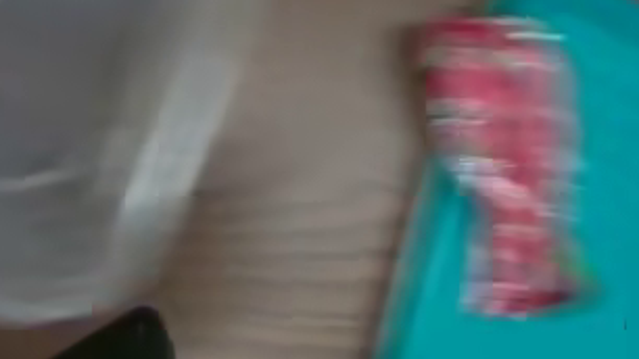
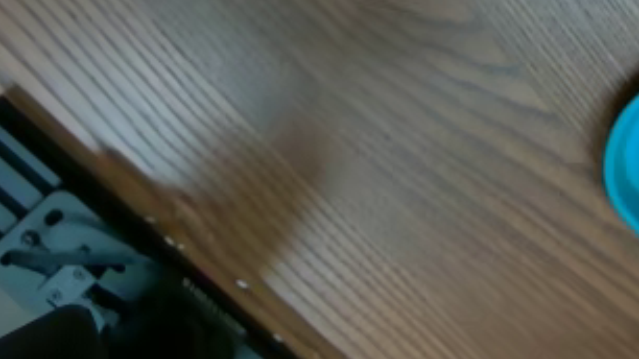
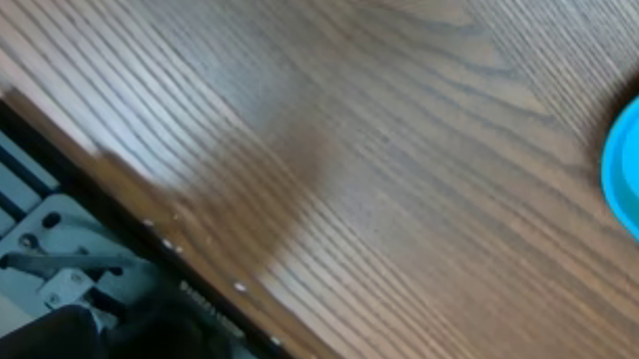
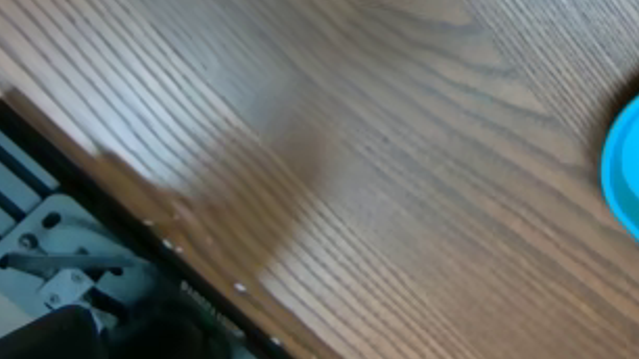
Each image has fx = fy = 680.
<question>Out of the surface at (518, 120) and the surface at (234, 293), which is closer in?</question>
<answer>The nearer one is the surface at (518, 120).</answer>
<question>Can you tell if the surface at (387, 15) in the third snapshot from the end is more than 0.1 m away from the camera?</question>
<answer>Yes.</answer>
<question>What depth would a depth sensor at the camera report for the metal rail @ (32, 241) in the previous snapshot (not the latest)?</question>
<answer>It's roughly 0.368 m from the lens.</answer>
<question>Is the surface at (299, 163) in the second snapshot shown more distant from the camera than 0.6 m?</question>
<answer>No.</answer>
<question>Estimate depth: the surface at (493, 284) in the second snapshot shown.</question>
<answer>The depth is 0.381 m.</answer>
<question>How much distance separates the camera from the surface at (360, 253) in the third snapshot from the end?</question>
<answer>About 0.383 m.</answer>
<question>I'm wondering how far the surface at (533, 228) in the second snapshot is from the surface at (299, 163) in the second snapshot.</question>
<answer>Around 0.131 m.</answer>
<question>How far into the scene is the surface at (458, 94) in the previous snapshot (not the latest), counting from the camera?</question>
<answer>It's 0.340 m away.</answer>
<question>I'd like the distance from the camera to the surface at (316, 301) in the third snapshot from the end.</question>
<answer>Close to 0.400 m.</answer>
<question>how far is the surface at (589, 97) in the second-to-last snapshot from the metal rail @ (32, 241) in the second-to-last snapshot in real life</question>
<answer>~0.290 m</answer>
